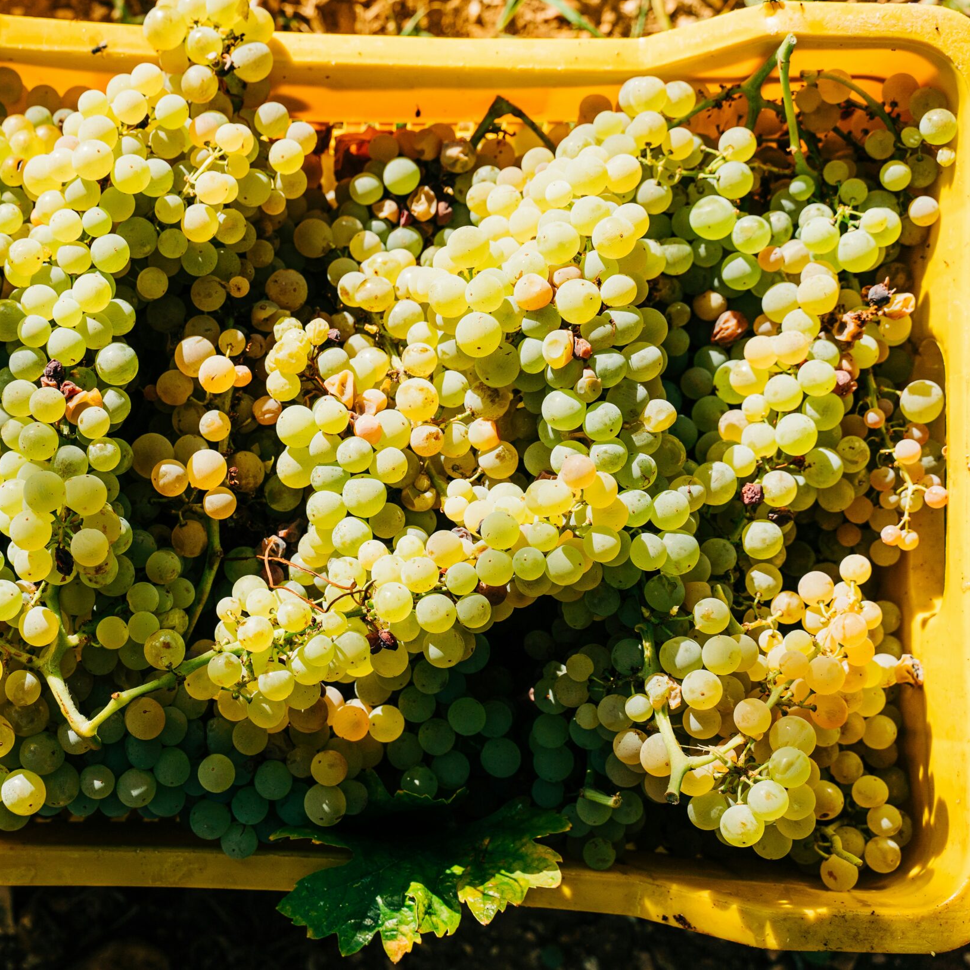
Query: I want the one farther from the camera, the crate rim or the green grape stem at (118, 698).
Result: the crate rim
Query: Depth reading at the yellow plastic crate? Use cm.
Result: 60.2 cm
